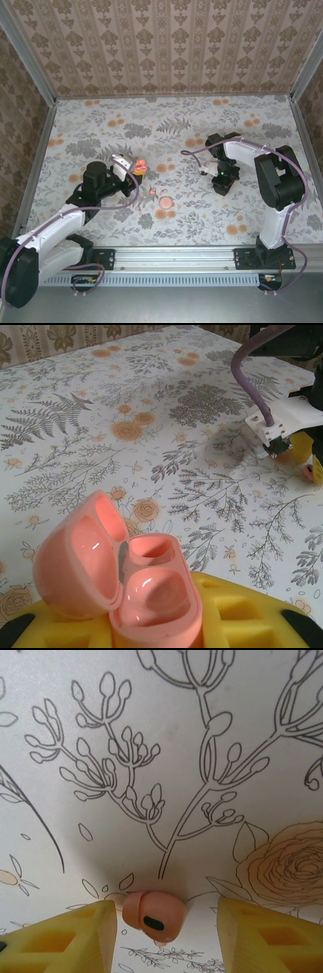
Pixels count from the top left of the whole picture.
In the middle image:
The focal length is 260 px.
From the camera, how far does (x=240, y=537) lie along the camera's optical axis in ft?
0.911

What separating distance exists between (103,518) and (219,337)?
0.745 meters

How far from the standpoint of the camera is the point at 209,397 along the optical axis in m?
0.470

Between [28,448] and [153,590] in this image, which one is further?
[28,448]

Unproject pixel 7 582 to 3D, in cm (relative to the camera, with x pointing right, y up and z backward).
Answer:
(-13.1, -8.1, -21.6)

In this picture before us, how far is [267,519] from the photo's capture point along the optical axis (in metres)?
0.298

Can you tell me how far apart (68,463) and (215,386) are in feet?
1.072

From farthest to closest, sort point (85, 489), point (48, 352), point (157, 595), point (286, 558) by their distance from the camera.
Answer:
point (48, 352), point (85, 489), point (286, 558), point (157, 595)

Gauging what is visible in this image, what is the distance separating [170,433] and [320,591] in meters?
0.262

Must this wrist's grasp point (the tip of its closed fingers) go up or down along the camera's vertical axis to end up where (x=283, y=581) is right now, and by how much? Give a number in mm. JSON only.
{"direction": "down", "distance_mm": 56}

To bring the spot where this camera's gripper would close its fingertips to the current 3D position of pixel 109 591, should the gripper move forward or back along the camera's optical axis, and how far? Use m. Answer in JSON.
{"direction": "back", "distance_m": 0.029}

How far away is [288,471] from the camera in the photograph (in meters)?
0.359

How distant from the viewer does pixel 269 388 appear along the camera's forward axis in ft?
1.715

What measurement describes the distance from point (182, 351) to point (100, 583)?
632 mm

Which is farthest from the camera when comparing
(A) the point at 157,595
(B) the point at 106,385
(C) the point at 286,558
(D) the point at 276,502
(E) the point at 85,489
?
(B) the point at 106,385

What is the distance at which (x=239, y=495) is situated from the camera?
318 millimetres

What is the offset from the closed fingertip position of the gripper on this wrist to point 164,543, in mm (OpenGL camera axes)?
(2, 13, -5)

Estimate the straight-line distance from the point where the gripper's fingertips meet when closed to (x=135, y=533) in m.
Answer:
0.173

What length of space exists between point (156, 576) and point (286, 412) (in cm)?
26.0

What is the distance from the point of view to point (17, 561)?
229mm

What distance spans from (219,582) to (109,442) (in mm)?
300

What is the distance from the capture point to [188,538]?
26.9 cm

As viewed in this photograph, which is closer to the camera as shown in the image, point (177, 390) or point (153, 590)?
point (153, 590)

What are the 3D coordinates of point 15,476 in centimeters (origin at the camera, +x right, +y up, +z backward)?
(-16.7, 1.1, -29.4)

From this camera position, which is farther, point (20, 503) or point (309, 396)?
point (309, 396)

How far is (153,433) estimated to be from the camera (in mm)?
378

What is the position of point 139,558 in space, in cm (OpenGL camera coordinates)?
(-0.8, -2.5, -9.1)
